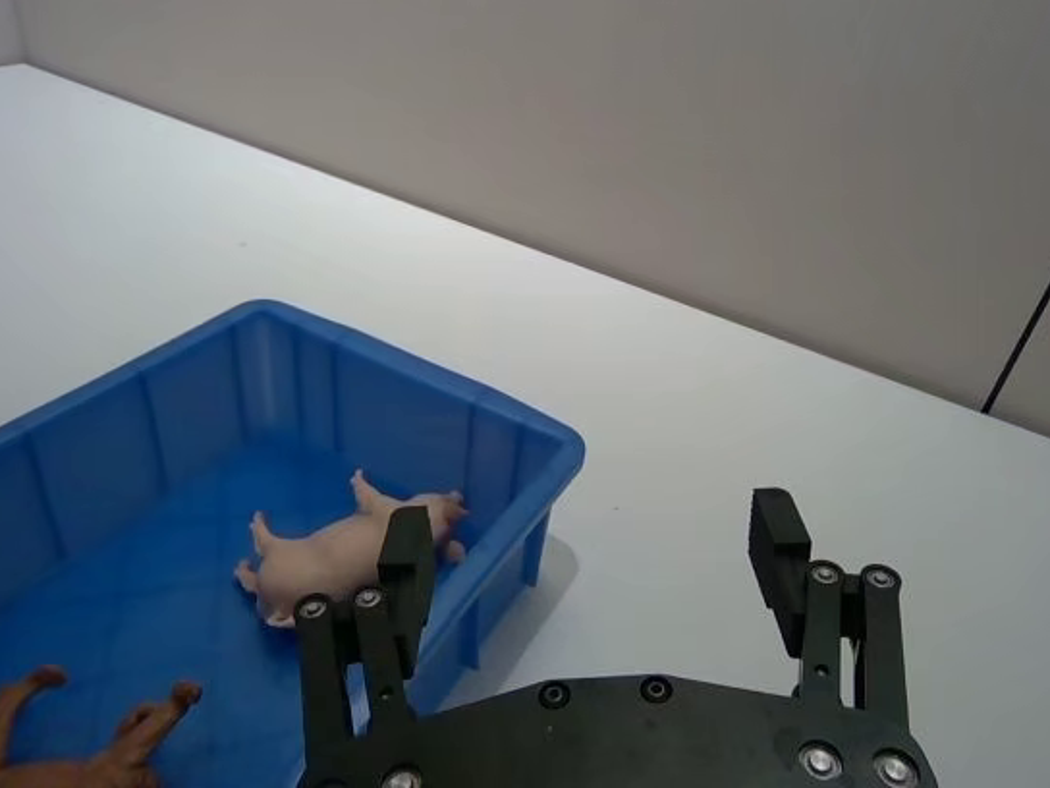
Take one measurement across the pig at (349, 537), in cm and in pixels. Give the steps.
Actual span ≈ 9.6 cm
Endpoints: (237, 582), (460, 495)
Span in pixels = √((460 - 237)² + (582 - 495)²) = 239 px
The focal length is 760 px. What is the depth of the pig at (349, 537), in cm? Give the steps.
Distance = focal length × actual span / span in pixels = 760 × 9.6 / 239 = 30.5 cm
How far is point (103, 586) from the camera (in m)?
0.292
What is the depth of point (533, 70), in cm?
54.5
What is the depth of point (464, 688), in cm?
28.5
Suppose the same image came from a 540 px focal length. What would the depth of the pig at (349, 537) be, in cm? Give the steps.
Distance = focal length × actual span / span in pixels = 540 × 9.6 / 239 = 21.7 cm
